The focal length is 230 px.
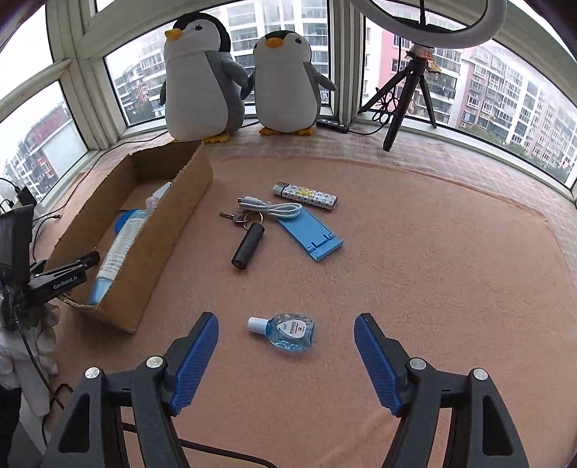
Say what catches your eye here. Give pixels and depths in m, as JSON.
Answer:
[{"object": "small bottle", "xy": [284, 330], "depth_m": 0.173}]

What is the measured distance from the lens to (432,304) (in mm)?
191

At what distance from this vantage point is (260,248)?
24.8cm

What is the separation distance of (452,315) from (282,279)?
0.18 m

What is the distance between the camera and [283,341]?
0.558 feet

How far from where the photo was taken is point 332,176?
325 millimetres

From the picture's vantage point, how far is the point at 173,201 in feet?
0.78

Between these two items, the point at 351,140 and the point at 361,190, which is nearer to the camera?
the point at 361,190

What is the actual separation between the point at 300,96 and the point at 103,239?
40.1 cm

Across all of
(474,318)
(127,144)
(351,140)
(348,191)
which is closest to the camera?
(474,318)

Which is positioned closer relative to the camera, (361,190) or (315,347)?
(315,347)

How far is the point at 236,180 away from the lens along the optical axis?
333 millimetres

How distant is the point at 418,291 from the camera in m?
0.20

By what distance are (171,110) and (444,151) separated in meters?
0.57

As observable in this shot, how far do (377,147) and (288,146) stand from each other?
16.3cm

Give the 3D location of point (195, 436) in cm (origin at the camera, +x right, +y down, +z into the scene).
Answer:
(-7.6, 16.3, 12.5)

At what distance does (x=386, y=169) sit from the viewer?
33.6 cm

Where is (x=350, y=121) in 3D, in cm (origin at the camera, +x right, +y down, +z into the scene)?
(13.4, -24.7, 45.6)
